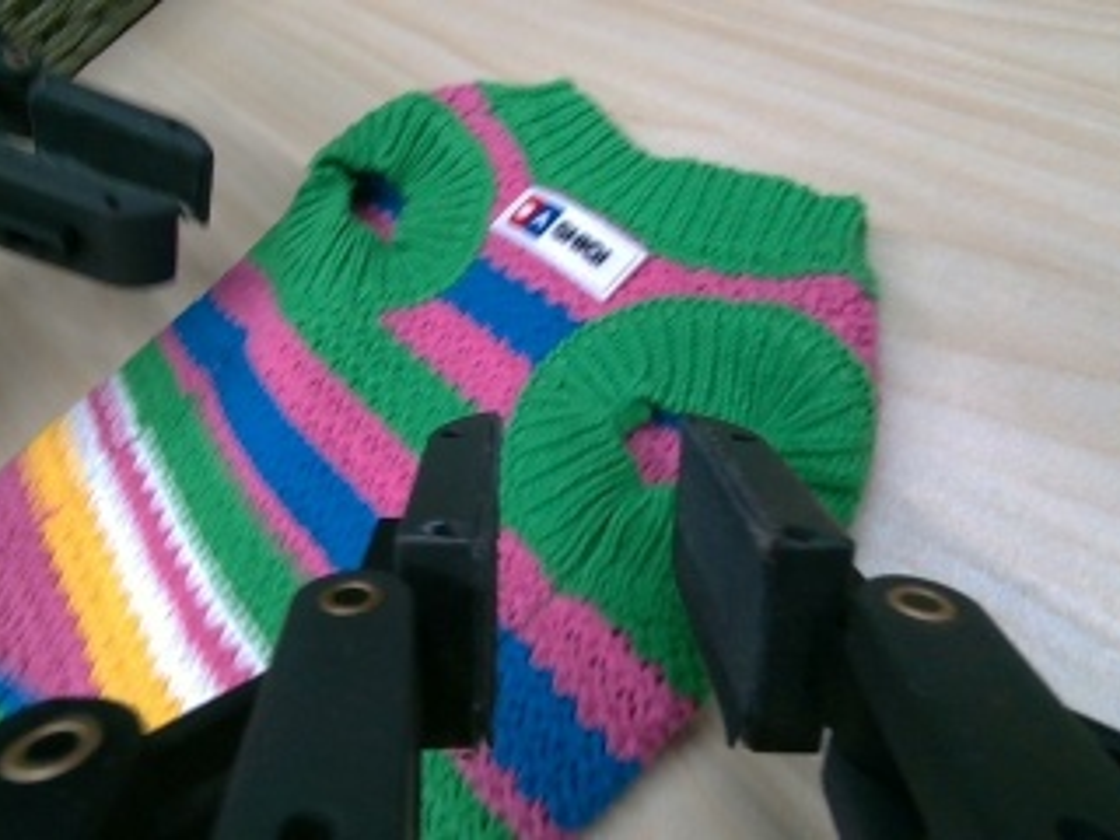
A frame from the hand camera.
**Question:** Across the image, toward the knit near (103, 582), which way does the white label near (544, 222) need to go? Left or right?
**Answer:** left

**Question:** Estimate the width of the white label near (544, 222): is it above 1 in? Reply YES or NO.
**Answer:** NO.

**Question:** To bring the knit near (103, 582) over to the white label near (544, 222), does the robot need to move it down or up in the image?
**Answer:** up

